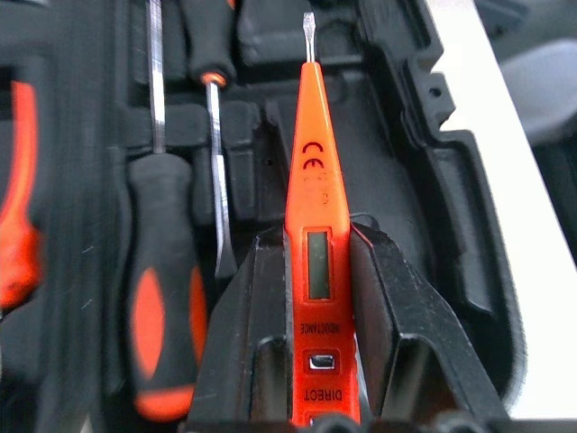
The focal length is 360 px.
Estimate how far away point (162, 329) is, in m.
0.11
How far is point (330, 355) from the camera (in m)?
0.08
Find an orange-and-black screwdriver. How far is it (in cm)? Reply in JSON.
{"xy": [21, 270], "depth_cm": 11.6}
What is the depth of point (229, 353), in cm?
5.7
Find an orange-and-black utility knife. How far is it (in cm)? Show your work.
Position in the image: (325, 387)
Edge pixels: (286, 220), (349, 217)
Size in pixels = sqrt((349 - 286)^2 + (220 - 217)^2) = 63 px
Real size: about 1.5 cm
Depth = focal length * real size / size in pixels = 360 * 1.5 / 63 = 8.6 cm
